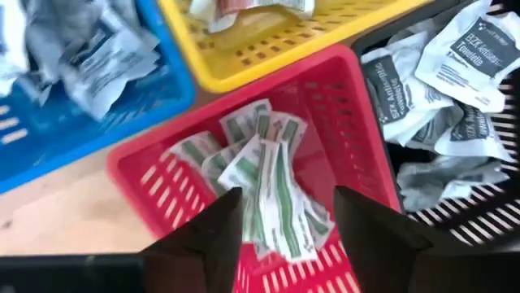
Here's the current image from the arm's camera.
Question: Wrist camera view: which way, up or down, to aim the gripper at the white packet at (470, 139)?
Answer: up

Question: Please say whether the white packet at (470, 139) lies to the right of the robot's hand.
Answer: Yes

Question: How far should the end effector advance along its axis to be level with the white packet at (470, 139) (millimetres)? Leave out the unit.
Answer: 44

